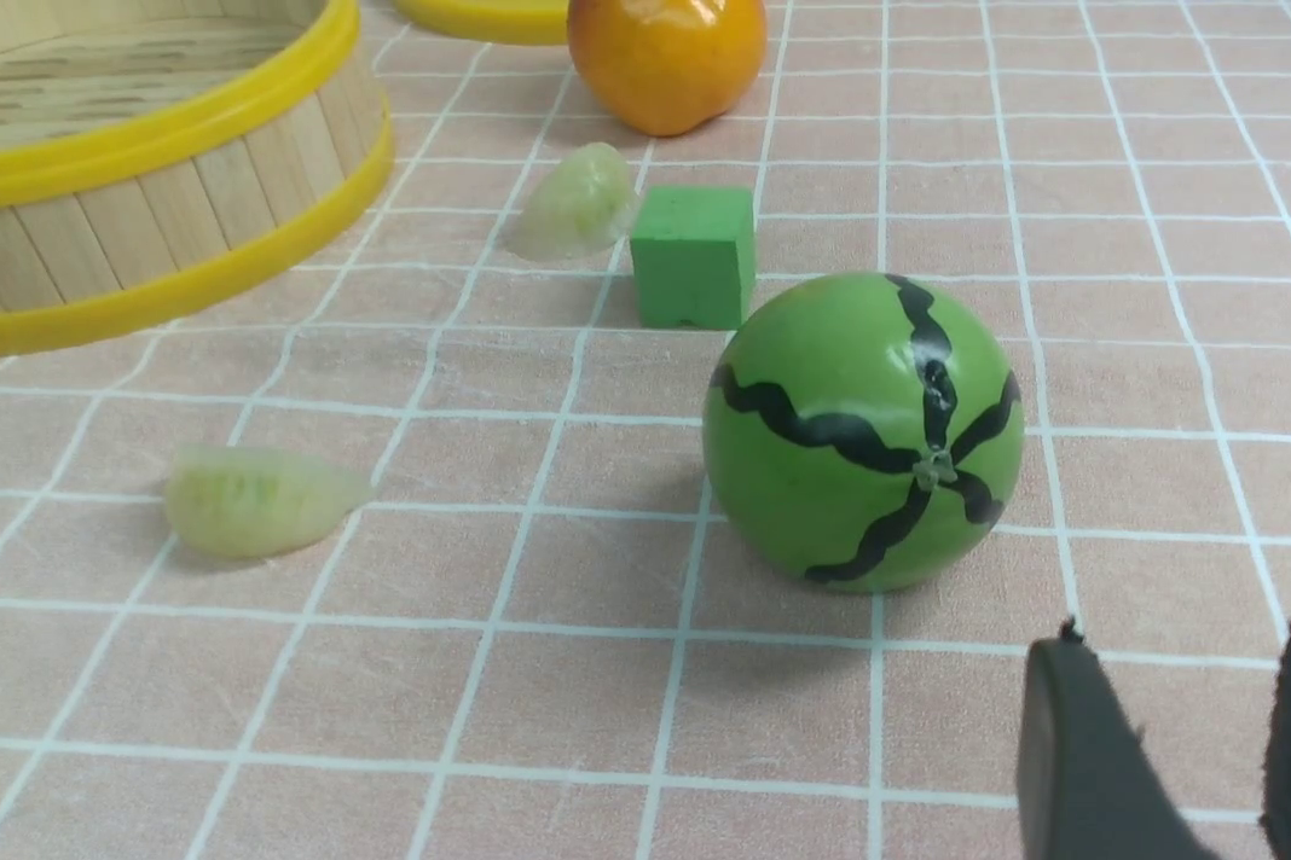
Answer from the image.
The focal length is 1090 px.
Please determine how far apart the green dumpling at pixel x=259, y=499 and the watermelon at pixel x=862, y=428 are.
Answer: I get 169 millimeters.
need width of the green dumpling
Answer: About 30 millimeters, judging by the image.
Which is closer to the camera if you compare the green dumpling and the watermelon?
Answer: That would be the watermelon.
